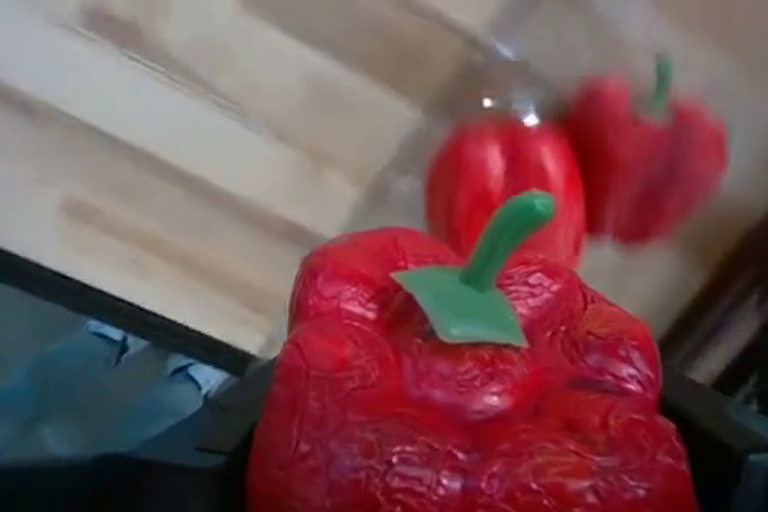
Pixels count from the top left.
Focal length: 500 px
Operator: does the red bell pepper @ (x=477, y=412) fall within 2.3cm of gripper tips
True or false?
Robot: false
